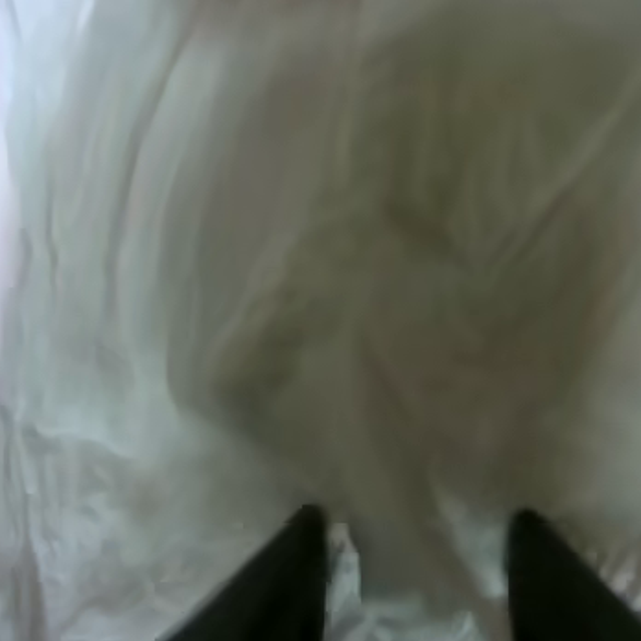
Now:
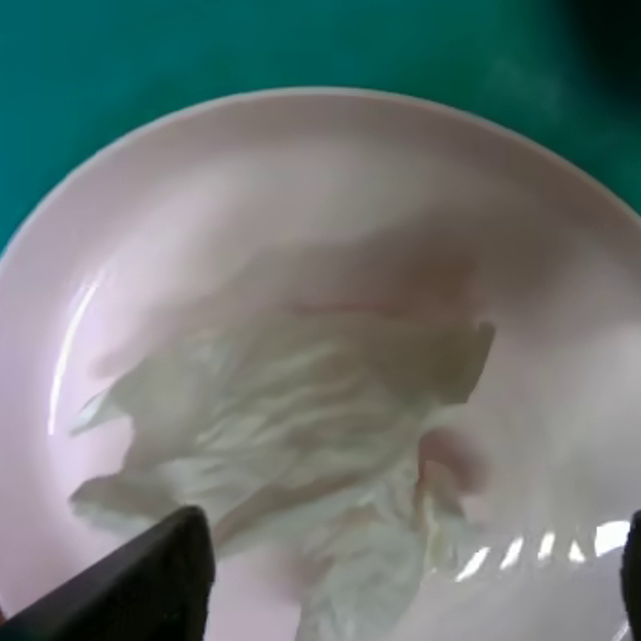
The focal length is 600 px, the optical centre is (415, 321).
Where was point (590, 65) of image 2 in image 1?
out of view
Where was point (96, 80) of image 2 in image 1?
out of view
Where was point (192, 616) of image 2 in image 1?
on the gripper
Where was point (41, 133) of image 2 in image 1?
out of view
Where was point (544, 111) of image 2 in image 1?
out of view
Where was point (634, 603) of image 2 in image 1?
on the gripper
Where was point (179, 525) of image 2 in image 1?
on the gripper
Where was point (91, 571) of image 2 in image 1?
on the gripper
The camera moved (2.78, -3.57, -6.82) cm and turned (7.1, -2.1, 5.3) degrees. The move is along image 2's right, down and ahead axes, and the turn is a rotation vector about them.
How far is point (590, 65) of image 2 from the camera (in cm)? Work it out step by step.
In image 1: out of view, so can't triangulate
Depth ≈ 12.9 cm
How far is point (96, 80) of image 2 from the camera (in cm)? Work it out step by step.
In image 1: out of view, so can't triangulate
Depth ≈ 14.6 cm
